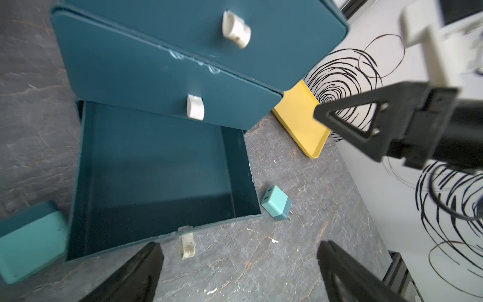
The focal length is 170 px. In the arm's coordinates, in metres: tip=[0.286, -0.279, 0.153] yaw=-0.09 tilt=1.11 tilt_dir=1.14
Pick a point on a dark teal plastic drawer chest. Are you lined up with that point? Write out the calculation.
Dark teal plastic drawer chest: pixel (165, 176)
Spot straight below the gripper: (179, 254)
Error right in the image ≈ -0.027 m
Error up in the image ≈ 0.085 m
Image right, in the arm's axes = (cos(yaw), sin(yaw)) = (cos(-0.09), sin(-0.09)) = (0.996, -0.090)
Image up, in the arm's axes = (-sin(yaw), cos(yaw)) = (0.090, 0.996)
Move = error right * image right + error up * image up = -0.027 * (0.996, -0.090) + 0.085 * (0.090, 0.996) = (-0.019, 0.087) m
Goal = tip + move = (0.286, -0.279) + (-0.019, 0.087) = (0.267, -0.192) m
Length of the move = sqrt((-0.019)^2 + 0.087^2) = 0.089 m
Lined up (within 0.02 m)? 0.089 >= 0.02, so no
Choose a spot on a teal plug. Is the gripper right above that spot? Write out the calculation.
Teal plug: pixel (275, 200)
Spot straight below the gripper: (179, 254)
Error right in the image ≈ 0.153 m
Error up in the image ≈ 0.077 m
Image right, in the arm's axes = (cos(yaw), sin(yaw)) = (cos(-0.09), sin(-0.09)) = (0.996, -0.090)
Image up, in the arm's axes = (-sin(yaw), cos(yaw)) = (0.090, 0.996)
Move = error right * image right + error up * image up = 0.153 * (0.996, -0.090) + 0.077 * (0.090, 0.996) = (0.159, 0.063) m
Goal = tip + move = (0.286, -0.279) + (0.159, 0.063) = (0.445, -0.216) m
Length of the move = sqrt(0.159^2 + 0.063^2) = 0.171 m
Lined up (within 0.02 m)? 0.171 >= 0.02, so no
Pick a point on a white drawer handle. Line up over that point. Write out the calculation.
White drawer handle: pixel (237, 32)
Spot straight below the gripper: (179, 254)
Error right in the image ≈ -0.032 m (as if seen from straight overhead; perspective puts the point's pixel right of the landing spot)
Error up in the image ≈ 0.107 m
Image right, in the arm's axes = (cos(yaw), sin(yaw)) = (cos(-0.09), sin(-0.09)) = (0.996, -0.090)
Image up, in the arm's axes = (-sin(yaw), cos(yaw)) = (0.090, 0.996)
Move = error right * image right + error up * image up = -0.032 * (0.996, -0.090) + 0.107 * (0.090, 0.996) = (-0.022, 0.109) m
Goal = tip + move = (0.286, -0.279) + (-0.022, 0.109) = (0.264, -0.170) m
Length of the move = sqrt((-0.022)^2 + 0.109^2) = 0.111 m
Lined up before the move (within 0.02 m)? 0.111 >= 0.02, so no
